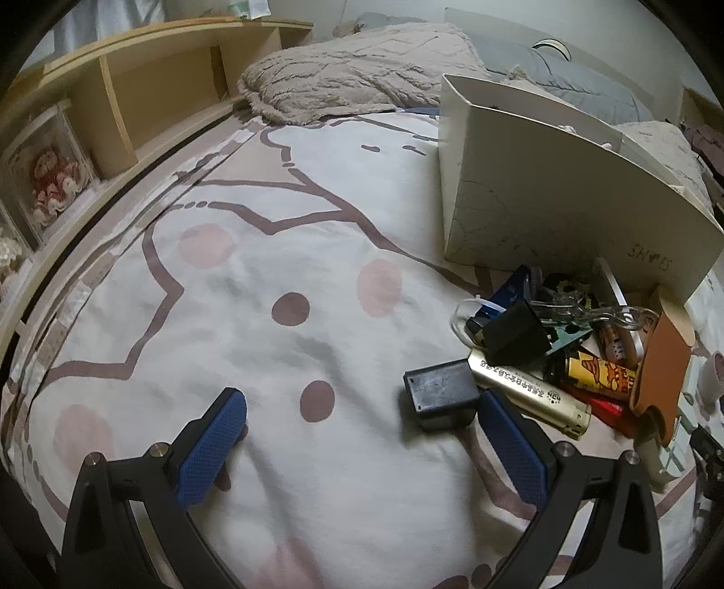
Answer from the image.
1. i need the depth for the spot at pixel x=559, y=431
~10.6 cm
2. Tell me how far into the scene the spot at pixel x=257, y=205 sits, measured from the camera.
~21.3 cm
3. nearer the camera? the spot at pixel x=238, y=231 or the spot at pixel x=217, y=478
The spot at pixel x=217, y=478
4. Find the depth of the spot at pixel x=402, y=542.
~8.0 cm
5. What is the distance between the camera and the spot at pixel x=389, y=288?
~16.2 cm
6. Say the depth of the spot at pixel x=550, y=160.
~11.2 cm
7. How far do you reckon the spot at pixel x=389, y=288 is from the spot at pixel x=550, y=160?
~12.6 cm
